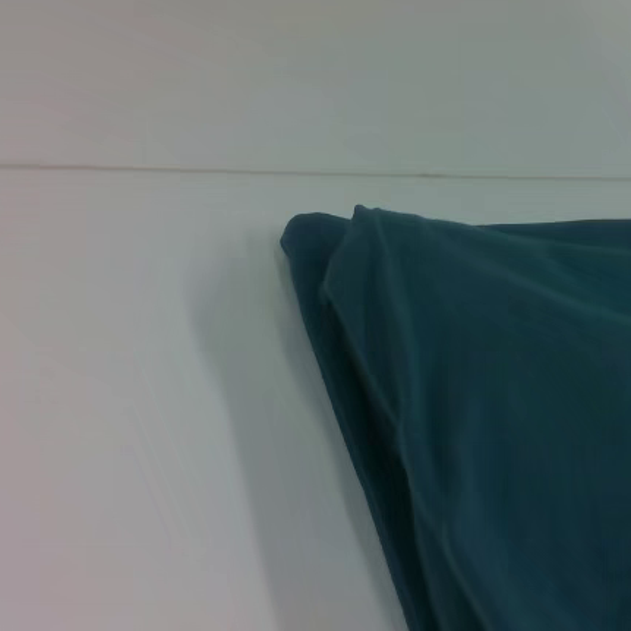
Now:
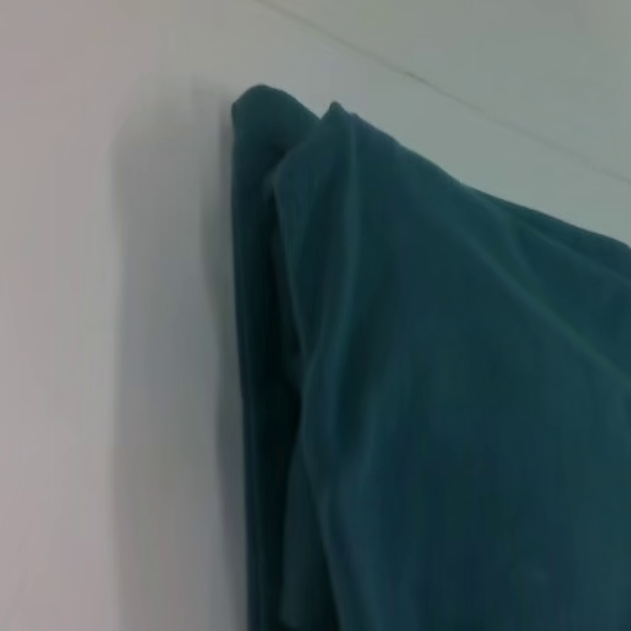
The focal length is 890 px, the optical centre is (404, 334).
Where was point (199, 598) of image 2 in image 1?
out of view
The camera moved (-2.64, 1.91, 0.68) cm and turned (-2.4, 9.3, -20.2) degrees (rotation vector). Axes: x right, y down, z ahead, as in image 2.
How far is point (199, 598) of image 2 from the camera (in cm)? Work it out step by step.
In image 1: out of view, so can't triangulate
Depth ≈ 19.3 cm
